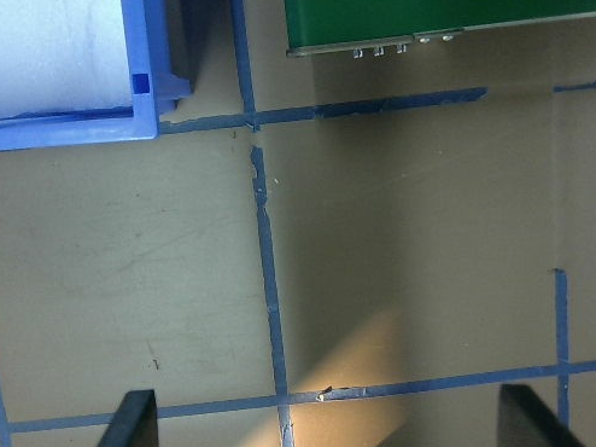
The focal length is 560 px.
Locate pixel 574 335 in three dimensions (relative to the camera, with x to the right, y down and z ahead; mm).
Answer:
(235, 94, 487)

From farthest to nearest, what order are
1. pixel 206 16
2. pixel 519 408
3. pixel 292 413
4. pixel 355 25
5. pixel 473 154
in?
pixel 292 413 > pixel 473 154 > pixel 206 16 > pixel 355 25 > pixel 519 408

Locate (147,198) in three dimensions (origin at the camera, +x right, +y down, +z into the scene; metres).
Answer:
(-0.120, -0.020, 0.444)

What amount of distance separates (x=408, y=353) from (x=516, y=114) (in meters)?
0.215

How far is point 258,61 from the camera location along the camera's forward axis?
1.393 ft

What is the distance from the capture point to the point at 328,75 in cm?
43.0

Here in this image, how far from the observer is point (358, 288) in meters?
0.469

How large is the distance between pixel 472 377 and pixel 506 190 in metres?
0.163

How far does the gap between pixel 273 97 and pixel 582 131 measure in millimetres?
247

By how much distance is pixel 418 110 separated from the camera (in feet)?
1.441

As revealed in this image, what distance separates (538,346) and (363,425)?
164mm

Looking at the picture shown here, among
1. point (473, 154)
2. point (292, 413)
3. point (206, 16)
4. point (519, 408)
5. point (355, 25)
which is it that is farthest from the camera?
point (292, 413)

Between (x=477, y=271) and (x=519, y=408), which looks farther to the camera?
(x=477, y=271)

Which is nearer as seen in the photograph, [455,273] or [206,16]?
[206,16]

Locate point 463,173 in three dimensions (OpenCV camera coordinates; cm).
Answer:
(13.3, -4.0, 45.2)

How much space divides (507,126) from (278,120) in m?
0.181

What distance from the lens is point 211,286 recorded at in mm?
462

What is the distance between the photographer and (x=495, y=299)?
0.476 m

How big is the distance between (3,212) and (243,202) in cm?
19.2

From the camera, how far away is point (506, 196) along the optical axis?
0.458 metres

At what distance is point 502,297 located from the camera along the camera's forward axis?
0.476m

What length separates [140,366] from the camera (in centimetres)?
47.5

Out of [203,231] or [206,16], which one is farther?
[203,231]
